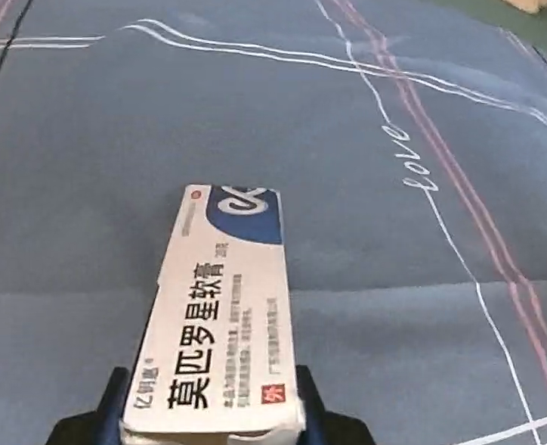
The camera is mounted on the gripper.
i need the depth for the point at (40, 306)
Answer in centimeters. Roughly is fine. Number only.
17
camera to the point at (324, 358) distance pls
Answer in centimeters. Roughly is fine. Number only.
19
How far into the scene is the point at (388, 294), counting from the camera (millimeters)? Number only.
220
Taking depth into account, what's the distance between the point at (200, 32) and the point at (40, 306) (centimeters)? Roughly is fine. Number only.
26
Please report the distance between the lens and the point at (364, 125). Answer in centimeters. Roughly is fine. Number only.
32
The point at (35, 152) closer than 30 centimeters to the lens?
Yes
